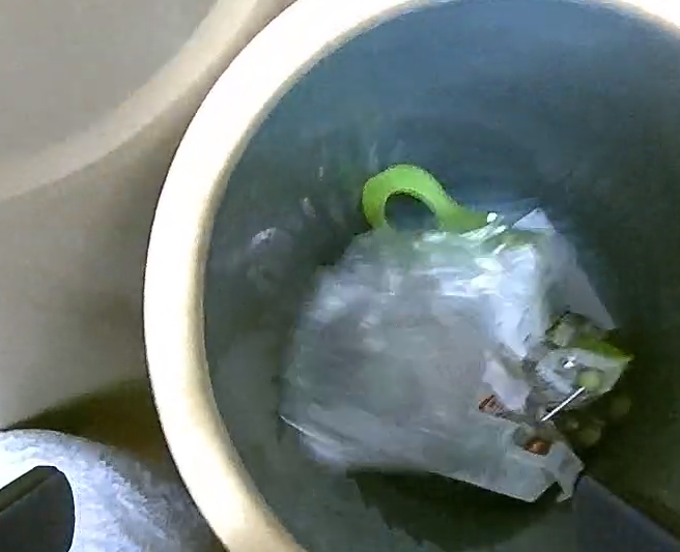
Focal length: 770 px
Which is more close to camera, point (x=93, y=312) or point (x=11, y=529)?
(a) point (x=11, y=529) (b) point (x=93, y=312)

(a)

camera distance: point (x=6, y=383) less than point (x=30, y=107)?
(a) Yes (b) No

(b)

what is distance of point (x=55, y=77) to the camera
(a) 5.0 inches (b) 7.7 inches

(b)

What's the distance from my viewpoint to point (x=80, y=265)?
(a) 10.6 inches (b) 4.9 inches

(a)

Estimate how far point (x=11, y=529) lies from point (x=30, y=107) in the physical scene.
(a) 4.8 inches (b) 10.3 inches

(a)

